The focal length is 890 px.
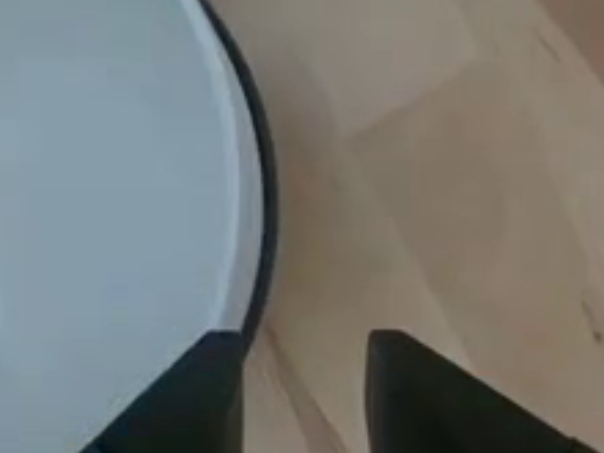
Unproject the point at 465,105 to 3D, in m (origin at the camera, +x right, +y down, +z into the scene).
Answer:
(0.047, -0.035, 0.261)

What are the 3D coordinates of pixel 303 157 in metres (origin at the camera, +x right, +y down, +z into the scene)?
(0.000, -0.021, 0.267)

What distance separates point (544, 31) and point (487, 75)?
0.067 feet

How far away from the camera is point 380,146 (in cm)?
26.4

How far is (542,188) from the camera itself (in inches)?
10.15

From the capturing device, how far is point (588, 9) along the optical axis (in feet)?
0.85

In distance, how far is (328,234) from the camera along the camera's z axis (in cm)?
26.4

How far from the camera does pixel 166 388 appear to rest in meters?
0.09

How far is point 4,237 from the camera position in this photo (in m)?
0.26

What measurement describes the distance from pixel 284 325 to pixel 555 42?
11.3 centimetres

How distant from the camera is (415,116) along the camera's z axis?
10.35 inches

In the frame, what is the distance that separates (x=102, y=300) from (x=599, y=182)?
5.68 inches

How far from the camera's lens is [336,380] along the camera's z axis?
262 mm

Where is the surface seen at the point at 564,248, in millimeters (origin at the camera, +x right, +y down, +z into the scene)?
(73, 6, 256)

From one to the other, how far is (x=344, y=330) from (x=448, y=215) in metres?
0.04

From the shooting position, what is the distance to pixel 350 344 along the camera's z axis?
0.26 m
